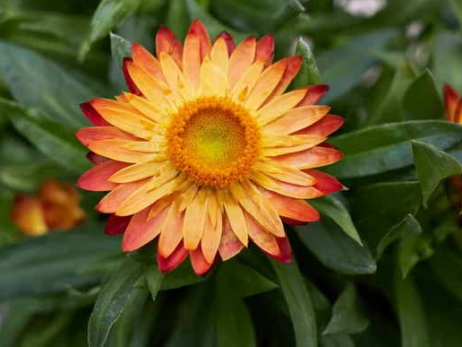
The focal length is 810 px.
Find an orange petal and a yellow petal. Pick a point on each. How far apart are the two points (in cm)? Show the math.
Orange petal: at (310, 158), depth ≈ 16.8 cm
Yellow petal: at (195, 221), depth ≈ 16.4 cm
Offset across the image ≈ 2.7 cm
Depth offset = 16.8 - 16.4 = 0.4 cm
Distance = √(offset across the image² + depth offset²) = √(2.7² + 0.4²) = 2.7 cm
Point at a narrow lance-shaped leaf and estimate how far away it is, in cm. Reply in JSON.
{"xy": [432, 167], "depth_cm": 17.1}
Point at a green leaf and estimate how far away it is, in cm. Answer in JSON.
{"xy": [392, 145], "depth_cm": 18.8}
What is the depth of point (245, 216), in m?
0.166
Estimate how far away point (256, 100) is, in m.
0.171
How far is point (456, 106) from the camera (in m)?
0.191
